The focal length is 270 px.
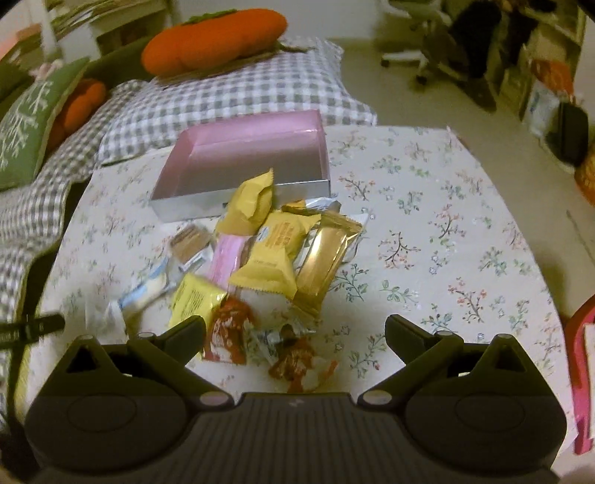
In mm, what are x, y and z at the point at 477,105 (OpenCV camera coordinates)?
(1056, -852, 1167)

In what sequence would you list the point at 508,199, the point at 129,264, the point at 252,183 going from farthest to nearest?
the point at 508,199 > the point at 129,264 > the point at 252,183

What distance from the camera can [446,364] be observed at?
0.070 meters

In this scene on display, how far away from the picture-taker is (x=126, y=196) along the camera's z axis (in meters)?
0.426

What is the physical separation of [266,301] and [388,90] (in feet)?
4.725

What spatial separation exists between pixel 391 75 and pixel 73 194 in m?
1.728

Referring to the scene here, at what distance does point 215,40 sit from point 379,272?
55.0 cm

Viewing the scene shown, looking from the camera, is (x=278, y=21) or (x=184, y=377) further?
(x=278, y=21)

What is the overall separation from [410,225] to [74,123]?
828 millimetres

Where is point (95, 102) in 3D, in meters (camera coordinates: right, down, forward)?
(-0.577, -0.437, 0.556)

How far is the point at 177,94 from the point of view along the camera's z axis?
19.27 inches

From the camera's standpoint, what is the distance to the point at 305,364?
21.6 cm

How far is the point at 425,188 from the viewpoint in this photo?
0.371m

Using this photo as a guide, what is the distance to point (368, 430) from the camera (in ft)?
0.149

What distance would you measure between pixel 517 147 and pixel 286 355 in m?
1.437

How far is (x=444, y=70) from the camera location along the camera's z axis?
128.3cm

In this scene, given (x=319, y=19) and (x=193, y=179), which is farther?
(x=319, y=19)

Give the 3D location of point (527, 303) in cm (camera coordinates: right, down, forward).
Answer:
(29.5, 6.4, 25.3)

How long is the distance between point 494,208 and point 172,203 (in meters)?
0.475

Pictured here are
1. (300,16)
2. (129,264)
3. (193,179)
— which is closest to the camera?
(129,264)

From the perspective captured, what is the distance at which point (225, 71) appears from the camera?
0.528 m

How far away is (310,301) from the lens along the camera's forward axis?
0.899 ft

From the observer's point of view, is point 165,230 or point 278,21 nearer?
point 165,230
